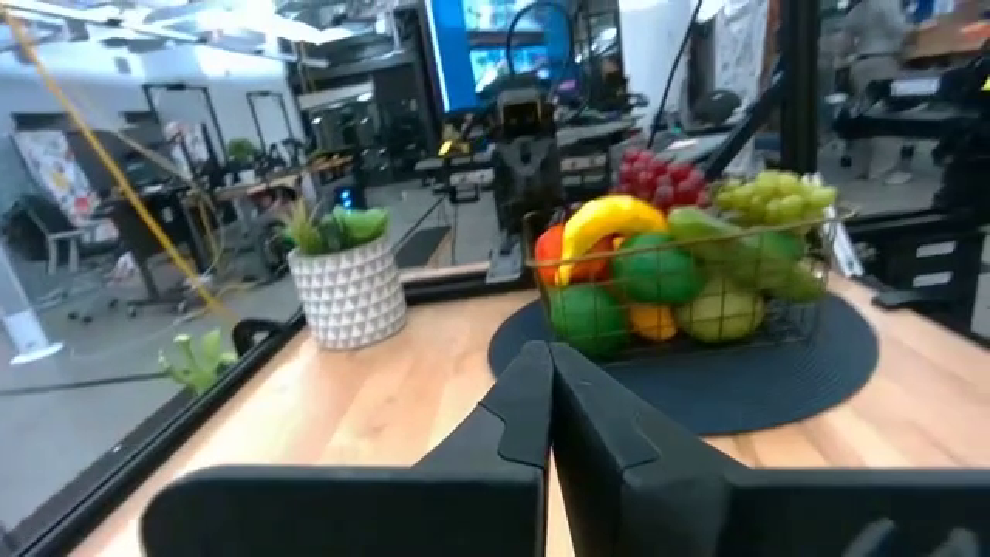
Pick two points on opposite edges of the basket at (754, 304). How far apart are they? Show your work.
Actual size ≈ 26.0 cm
Edge pixels: (540, 287), (826, 282)
Apparent size = √((826 - 540)² + (287 - 282)²) = 286 px
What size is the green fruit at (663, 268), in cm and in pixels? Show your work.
Actual size ≈ 7.3 cm
Edge pixels: (611, 268), (698, 268)
Apparent size = 698 - 611 = 87 px
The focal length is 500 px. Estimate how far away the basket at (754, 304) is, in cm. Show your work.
Depth = focal length × actual size / apparent size = 500 × 26.0 / 286 = 45.5 cm
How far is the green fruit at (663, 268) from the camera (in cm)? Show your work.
Depth = focal length × actual size / apparent size = 500 × 7.3 / 87 = 42.0 cm
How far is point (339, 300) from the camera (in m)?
0.616
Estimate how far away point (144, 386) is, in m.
2.795
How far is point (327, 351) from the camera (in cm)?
64.2
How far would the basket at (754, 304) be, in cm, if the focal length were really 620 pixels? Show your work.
Depth = focal length × actual size / apparent size = 620 × 26.0 / 286 = 56.4 cm
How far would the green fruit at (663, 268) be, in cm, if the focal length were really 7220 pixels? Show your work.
Depth = focal length × actual size / apparent size = 7220 × 7.3 / 87 = 605.8 cm
